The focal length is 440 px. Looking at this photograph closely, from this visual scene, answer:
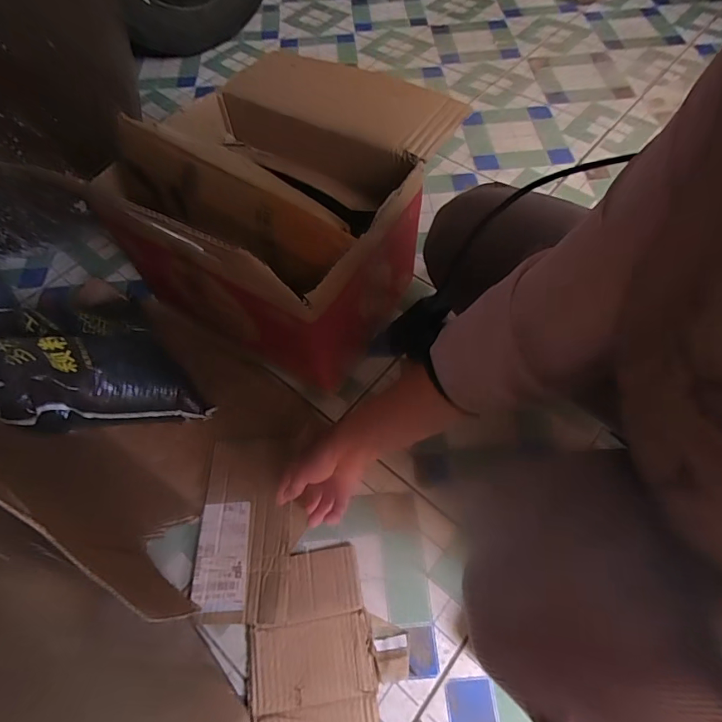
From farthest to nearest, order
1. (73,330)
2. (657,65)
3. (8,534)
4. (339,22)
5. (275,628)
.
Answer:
(339,22) > (657,65) > (73,330) > (275,628) > (8,534)

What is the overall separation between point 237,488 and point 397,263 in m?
0.380

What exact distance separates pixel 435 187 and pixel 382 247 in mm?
363

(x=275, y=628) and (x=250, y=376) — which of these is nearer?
(x=275, y=628)

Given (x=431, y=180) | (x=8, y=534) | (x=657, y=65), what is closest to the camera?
(x=8, y=534)

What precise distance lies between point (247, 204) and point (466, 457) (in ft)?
1.372

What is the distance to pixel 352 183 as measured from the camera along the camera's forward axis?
2.082 ft

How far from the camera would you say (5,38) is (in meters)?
0.511

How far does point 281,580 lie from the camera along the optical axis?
535 mm

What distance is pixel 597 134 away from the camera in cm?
88.8

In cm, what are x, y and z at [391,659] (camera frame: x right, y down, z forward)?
(3.5, 34.3, 50.4)

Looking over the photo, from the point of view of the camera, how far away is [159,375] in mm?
599

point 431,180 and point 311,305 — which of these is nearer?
point 311,305

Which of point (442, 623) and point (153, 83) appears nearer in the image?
point (442, 623)

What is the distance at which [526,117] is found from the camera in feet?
3.065

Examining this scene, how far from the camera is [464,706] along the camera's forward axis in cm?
48.1

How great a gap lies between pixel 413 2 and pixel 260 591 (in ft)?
4.474

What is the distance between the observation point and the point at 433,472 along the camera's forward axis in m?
0.585

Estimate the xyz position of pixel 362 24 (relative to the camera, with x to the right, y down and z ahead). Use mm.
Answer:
(3, -847, 1095)

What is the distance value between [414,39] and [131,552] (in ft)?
3.974

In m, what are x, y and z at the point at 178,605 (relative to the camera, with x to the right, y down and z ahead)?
(-0.154, 0.206, 0.367)

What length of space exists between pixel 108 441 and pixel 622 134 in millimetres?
1081

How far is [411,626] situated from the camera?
0.523m
